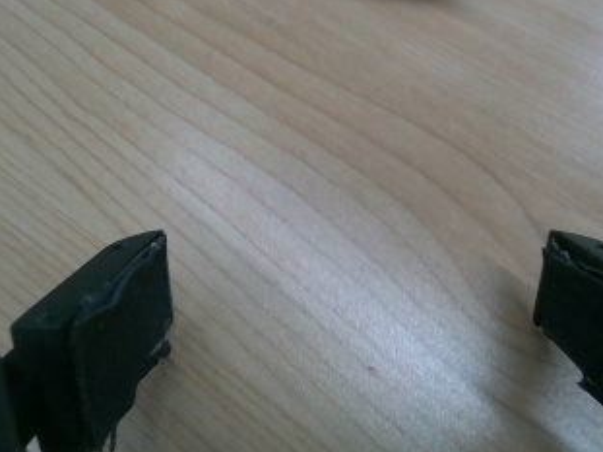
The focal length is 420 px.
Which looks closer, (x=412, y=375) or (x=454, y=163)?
(x=412, y=375)

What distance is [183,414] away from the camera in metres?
0.096

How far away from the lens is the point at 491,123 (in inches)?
5.02

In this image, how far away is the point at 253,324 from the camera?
0.104 m

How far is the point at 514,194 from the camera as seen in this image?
4.58 inches

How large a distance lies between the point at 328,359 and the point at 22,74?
142 mm

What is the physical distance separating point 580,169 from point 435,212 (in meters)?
0.046

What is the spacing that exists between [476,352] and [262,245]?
5.9 centimetres

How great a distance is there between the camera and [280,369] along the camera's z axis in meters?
0.100

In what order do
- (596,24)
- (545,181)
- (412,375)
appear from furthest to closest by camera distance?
(596,24) → (545,181) → (412,375)

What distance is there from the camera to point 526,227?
11.2cm

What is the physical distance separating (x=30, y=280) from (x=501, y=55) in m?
0.159

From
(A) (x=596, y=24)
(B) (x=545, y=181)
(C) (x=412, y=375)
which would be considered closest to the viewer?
(C) (x=412, y=375)

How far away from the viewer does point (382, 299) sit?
0.346 ft

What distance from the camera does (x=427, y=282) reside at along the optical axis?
0.350ft

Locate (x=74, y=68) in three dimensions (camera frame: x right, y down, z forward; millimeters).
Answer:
(-79, -55, 148)

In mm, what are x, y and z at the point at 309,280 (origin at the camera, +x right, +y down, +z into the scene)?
(2, 14, 109)

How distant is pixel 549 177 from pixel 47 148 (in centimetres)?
15.1

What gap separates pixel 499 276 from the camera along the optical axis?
4.18 inches

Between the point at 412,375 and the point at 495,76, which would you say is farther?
the point at 495,76

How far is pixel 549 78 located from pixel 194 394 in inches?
5.58

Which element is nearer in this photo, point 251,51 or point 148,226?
point 148,226

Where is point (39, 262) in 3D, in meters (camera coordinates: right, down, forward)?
(-0.070, 0.010, 0.115)
